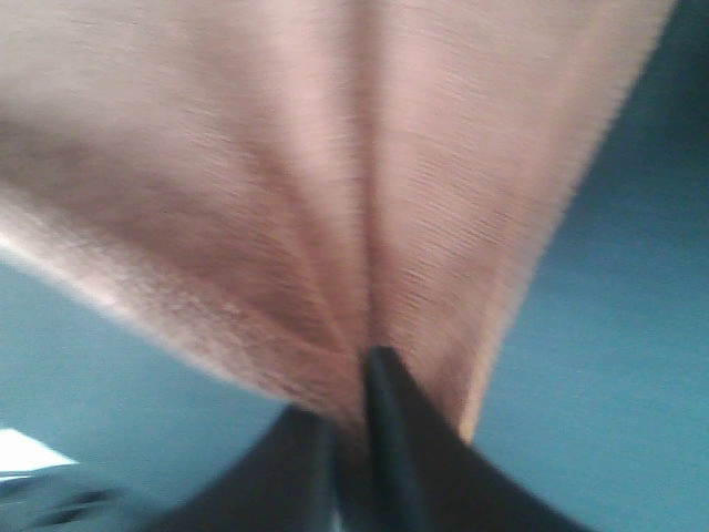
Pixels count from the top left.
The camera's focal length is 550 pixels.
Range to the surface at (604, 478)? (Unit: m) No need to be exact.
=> 0.22 meters
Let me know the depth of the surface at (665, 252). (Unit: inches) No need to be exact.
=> 7 inches
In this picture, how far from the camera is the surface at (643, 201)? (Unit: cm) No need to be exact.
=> 18 centimeters
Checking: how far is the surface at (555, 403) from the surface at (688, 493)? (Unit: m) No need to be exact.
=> 0.06 meters
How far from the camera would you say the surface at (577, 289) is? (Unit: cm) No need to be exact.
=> 19 centimeters
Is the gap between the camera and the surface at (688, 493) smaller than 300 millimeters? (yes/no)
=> Yes
